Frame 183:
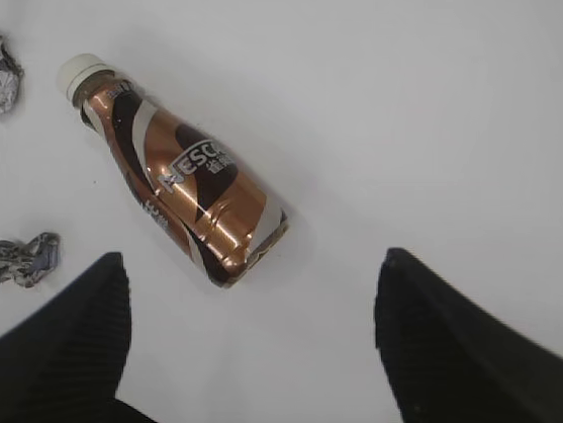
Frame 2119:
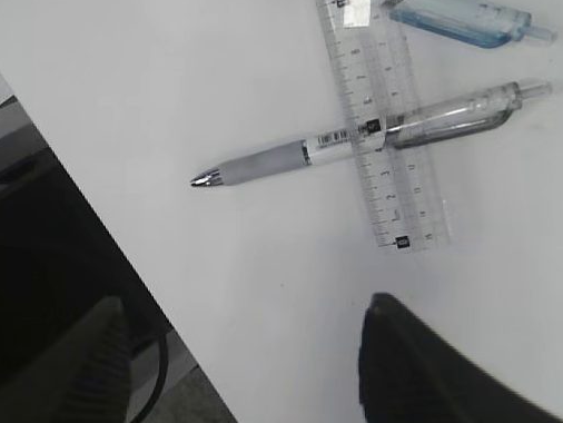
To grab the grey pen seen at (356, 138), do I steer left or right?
Right
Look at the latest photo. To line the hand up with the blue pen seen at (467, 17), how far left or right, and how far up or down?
8.7cm to the right, 4.9cm up
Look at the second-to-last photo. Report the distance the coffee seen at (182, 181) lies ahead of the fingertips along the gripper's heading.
~14.0cm
